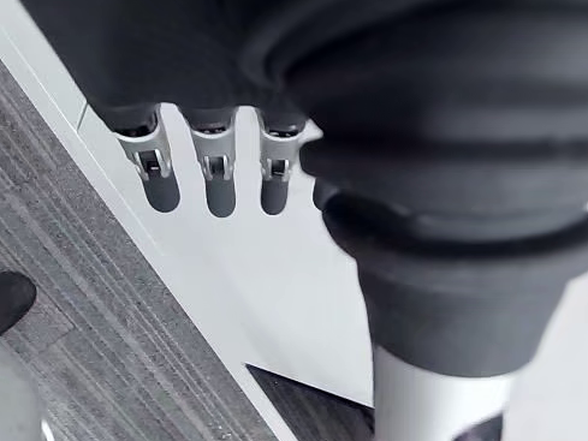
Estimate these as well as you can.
Range to pixel (15, 401) (cm)?
Answer: The estimated depth of pixel (15, 401) from the camera is 21.3 cm.
Which one is farther, camera-wise: pixel (188, 356) or pixel (443, 364)?
Answer: Checking pixel (188, 356) against pixel (443, 364), the farther from the camera turns out to be pixel (188, 356).
Please tell me the depth of pixel (100, 55) as seen from the camera. In cm, please.
Answer: The z-distance from the camera to pixel (100, 55) is 7.8 cm.
Pixel (419, 436) — depth (cm)?
Answer: Pixel (419, 436) has a depth from the camera of 6.7 cm.
Distance from camera: which is greater, pixel (30, 340) or pixel (390, 273)?
Answer: Comparing pixel (30, 340) with pixel (390, 273), the object at greater depth is pixel (30, 340).
